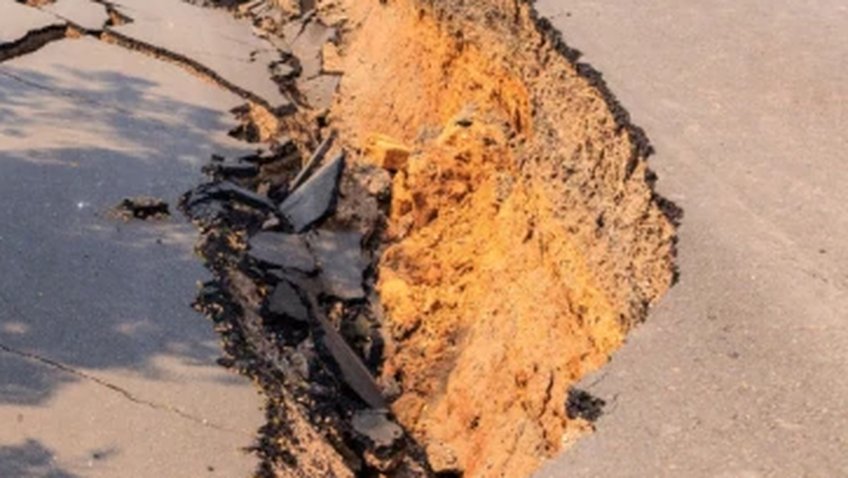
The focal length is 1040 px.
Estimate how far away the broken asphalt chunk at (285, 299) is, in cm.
563.7
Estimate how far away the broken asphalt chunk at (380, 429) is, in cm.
491.8
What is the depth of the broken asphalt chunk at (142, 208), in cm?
603.9
